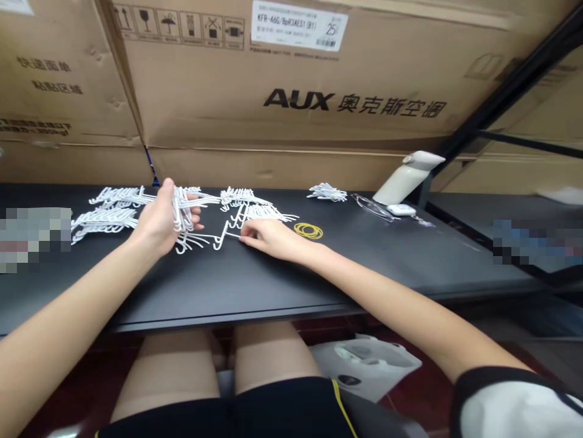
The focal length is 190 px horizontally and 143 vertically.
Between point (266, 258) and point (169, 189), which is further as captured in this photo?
point (266, 258)

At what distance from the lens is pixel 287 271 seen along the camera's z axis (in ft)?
1.007

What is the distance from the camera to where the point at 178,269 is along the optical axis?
26.6cm

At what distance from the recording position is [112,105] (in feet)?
0.920

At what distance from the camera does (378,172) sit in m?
0.584

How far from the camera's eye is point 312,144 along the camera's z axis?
46.1cm

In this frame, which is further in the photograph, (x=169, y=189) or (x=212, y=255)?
(x=212, y=255)

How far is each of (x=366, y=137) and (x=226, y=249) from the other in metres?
0.454

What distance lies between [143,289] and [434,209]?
76.4cm

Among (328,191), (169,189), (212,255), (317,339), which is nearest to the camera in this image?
(169,189)

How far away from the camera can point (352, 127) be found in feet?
1.475

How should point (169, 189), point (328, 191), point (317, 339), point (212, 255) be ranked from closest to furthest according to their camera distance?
point (169, 189) < point (212, 255) < point (328, 191) < point (317, 339)

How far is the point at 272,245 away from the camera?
271 mm

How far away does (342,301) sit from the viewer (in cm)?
29.9

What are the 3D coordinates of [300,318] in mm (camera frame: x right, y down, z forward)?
(20, 348, 518)

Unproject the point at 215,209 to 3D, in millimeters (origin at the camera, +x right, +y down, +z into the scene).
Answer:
(-167, -30, 398)

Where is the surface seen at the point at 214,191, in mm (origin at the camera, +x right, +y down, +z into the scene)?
(-218, -103, 513)

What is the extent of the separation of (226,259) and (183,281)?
76 mm

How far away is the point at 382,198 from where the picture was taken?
0.590 meters

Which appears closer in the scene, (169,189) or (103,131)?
(169,189)

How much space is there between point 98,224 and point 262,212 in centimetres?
29.2

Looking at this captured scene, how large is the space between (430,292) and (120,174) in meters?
0.676

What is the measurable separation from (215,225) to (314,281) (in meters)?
0.223
